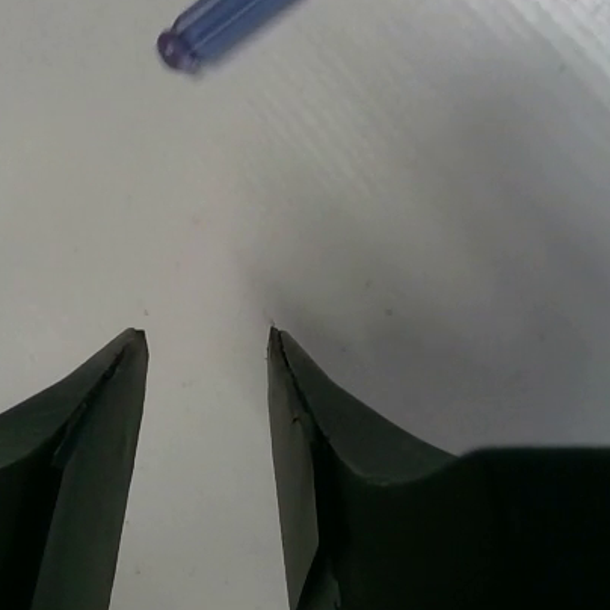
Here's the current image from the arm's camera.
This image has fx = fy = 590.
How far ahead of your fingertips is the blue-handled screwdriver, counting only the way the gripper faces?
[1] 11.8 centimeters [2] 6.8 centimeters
1
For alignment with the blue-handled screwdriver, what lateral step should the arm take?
1.0 centimeters to the right
